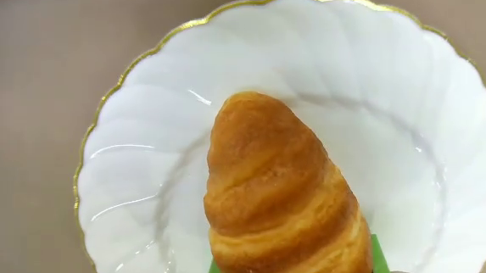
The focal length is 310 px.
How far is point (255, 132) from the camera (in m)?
0.098
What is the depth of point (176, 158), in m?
0.123
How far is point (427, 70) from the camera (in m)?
0.107
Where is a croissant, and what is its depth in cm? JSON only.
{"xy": [289, 234], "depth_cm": 9.9}
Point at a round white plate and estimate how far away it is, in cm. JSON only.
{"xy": [402, 112], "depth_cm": 11.7}
